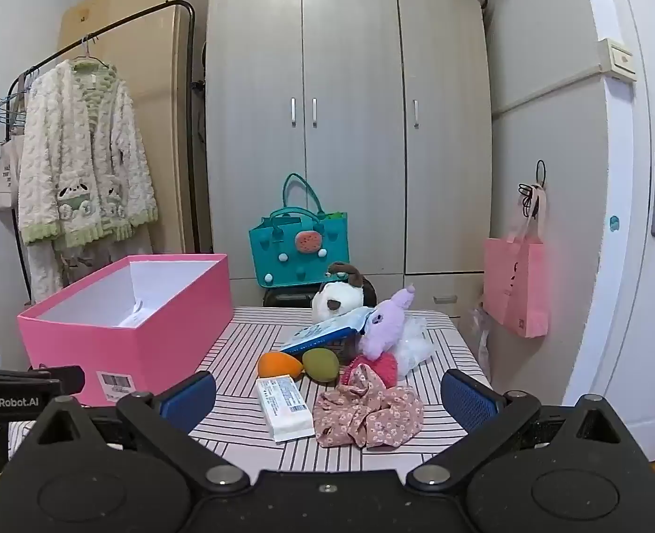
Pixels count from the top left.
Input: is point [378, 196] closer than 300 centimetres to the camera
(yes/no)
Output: Yes
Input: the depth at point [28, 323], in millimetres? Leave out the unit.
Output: 294
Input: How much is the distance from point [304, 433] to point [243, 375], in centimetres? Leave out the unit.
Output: 13.9
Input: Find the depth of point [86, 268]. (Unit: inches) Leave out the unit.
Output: 51.3
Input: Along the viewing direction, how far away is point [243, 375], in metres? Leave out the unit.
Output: 0.411
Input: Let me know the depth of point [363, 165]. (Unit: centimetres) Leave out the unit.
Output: 119.2
